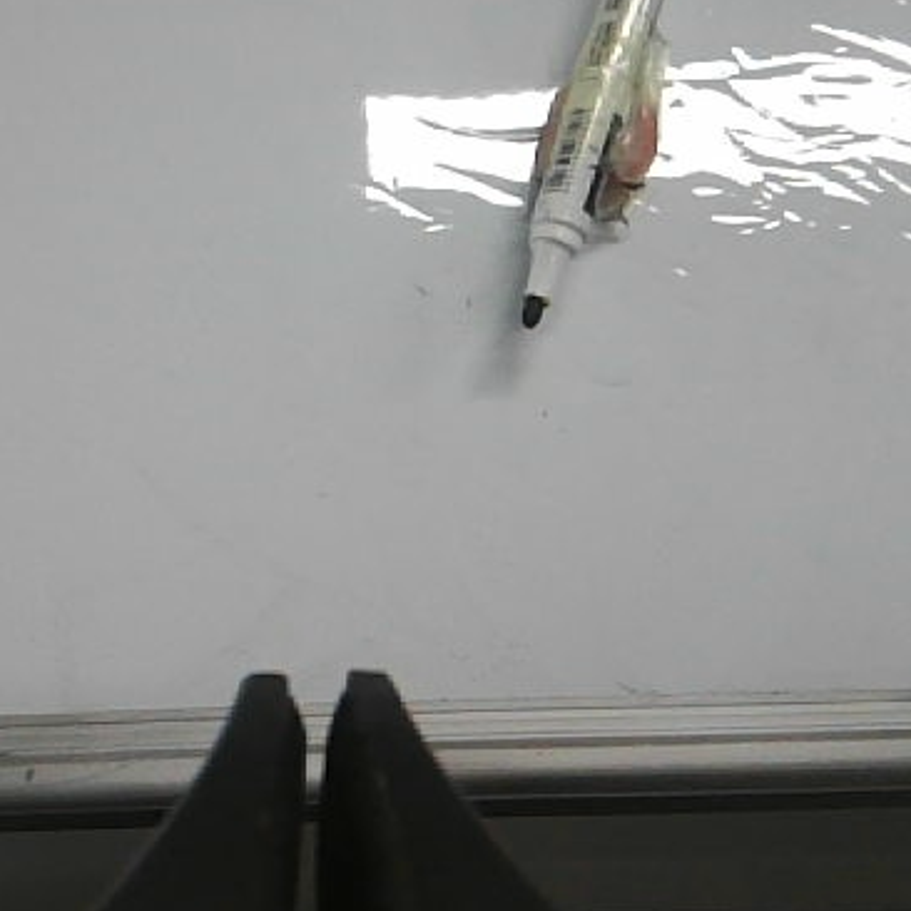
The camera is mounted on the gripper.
To keep a napkin apart from the whiteboard seen at <23, 250>, which side of the photo, right or left, should it be placed on?
(a) left
(b) right
b
Which half of the frame is the worse place to drop a tool that must not touch the part of the whiteboard seen at <23, 250>, right or left?
(a) left
(b) right
a
